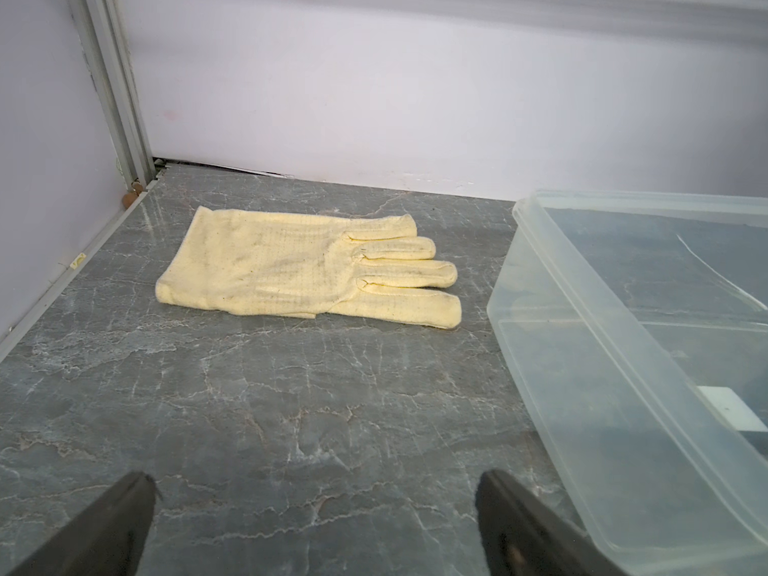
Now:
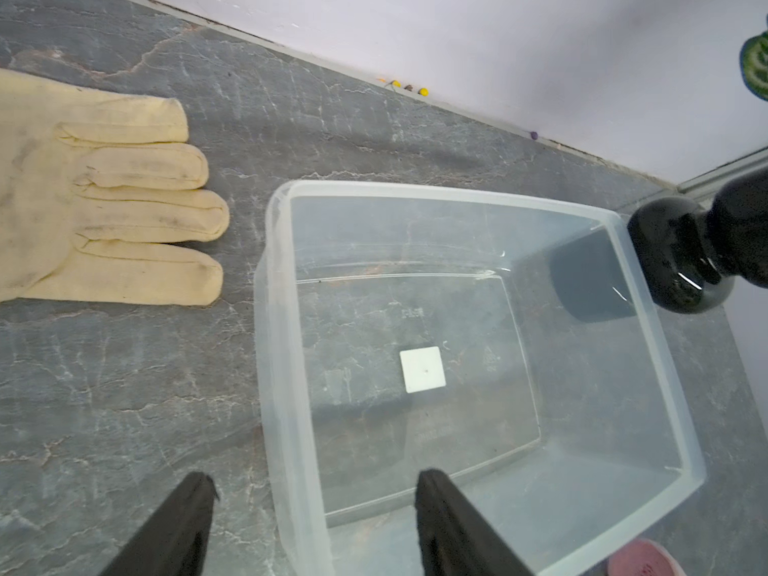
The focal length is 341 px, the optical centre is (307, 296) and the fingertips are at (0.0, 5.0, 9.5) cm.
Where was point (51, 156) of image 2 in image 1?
[340, 247]
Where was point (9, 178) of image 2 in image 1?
[322, 254]
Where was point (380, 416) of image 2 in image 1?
[682, 450]
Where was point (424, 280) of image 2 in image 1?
[671, 329]
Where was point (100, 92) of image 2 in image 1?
[362, 219]
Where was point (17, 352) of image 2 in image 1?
[326, 345]
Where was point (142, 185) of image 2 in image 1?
[394, 257]
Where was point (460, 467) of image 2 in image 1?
out of view
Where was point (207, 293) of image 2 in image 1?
[453, 315]
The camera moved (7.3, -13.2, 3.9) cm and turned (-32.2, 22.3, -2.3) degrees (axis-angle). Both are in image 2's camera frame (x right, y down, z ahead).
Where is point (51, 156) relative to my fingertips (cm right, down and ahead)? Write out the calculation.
In image 1: (340, 247)
Lens distortion: small
With the camera's turn undone = (340, 247) rotated by (32.2, -22.3, 2.3) degrees = (197, -7)
Shift in y = -7 - 156 = -163 px
Pixels from centre = -7 - 296 = -303 px
Depth = (focal length * move down - pixels from centre * move ahead) / shift = (341 * (-13.2) - (-303) * 3.9) / (-163) = (-4501.2 - (-1181.7)) / (-163) = -3319.5 / (-163) = 20.4 cm
Right of the camera ~ -15.4 cm
Down from the camera ~ -7.9 cm
From the fingertips = (right, down, depth) - fingertips = (-15.4, -7.9, 20.4) - (0.0, 5.0, 9.5) = (-15.4, -12.9, 10.9) cm
Between the fingers? no
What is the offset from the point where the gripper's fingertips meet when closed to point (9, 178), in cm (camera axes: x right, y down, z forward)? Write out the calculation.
In image 1: (322, 254)
Lens distortion: small
With the camera's turn undone = (322, 254) rotated by (32.2, -22.3, 2.3) degrees = (171, -1)
Shift in y = -1 - 178 = -179 px
Pixels from centre = -1 - 296 = -297 px
Depth = (focal length * move down - pixels from centre * move ahead) / shift = (341 * (-13.2) - (-297) * 3.9) / (-179) = (-4501.2 - (-1158.3)) / (-179) = -3342.9 / (-179) = 18.7 cm
Right of the camera ~ -16.4 cm
Down from the camera ~ -6.1 cm
From the fingertips = (right, down, depth) - fingertips = (-16.4, -6.1, 18.7) - (0.0, 5.0, 9.5) = (-16.4, -11.1, 9.2) cm
Between the fingers? no
